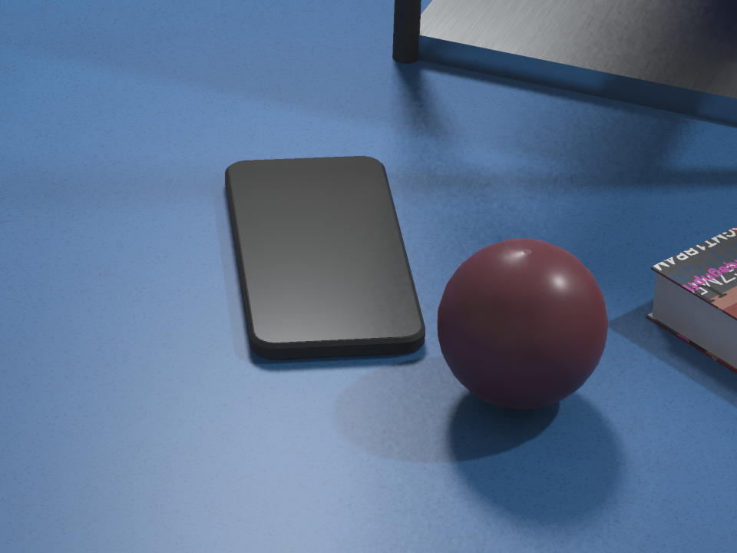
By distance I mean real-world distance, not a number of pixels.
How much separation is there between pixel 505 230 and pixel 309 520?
0.22 meters

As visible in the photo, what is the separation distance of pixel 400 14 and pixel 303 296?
0.738 ft

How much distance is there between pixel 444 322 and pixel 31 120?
28.9 centimetres

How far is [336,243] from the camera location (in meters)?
1.12

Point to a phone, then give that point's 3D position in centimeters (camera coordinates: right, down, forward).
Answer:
(322,259), at (-2.0, -0.7, 110.5)

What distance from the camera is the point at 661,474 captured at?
1.00 m

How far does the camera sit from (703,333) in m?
1.07

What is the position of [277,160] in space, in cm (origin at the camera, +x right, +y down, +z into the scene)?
(-4.1, -5.2, 117.3)

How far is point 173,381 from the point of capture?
41.02 inches

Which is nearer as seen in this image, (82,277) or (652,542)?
(652,542)

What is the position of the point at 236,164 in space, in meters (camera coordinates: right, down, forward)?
(-0.059, -0.050, 1.169)

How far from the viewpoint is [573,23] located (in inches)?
50.44

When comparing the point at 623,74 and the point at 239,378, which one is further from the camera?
the point at 623,74

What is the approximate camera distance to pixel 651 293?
110.6 cm

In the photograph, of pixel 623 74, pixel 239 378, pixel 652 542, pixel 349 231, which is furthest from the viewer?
pixel 623 74

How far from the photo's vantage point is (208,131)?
1210 millimetres

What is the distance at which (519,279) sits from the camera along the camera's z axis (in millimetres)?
995

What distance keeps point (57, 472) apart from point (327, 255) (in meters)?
0.18
